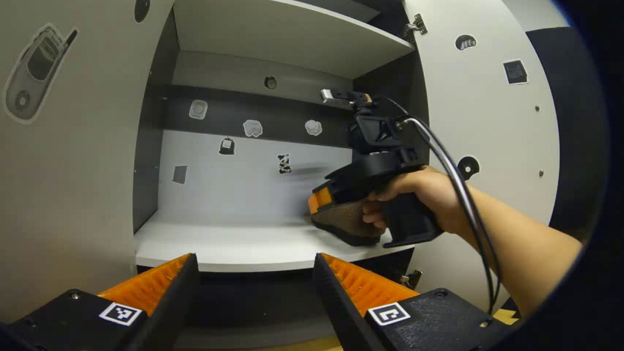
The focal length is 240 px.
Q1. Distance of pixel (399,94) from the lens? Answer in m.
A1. 0.459 m.

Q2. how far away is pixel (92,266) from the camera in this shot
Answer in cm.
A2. 9.7 cm.

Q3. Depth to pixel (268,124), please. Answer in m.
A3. 0.514 m.

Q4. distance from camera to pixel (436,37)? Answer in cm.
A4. 33.1 cm.

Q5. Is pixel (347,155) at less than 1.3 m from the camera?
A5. Yes.

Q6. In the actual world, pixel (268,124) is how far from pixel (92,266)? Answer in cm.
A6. 46.9 cm.

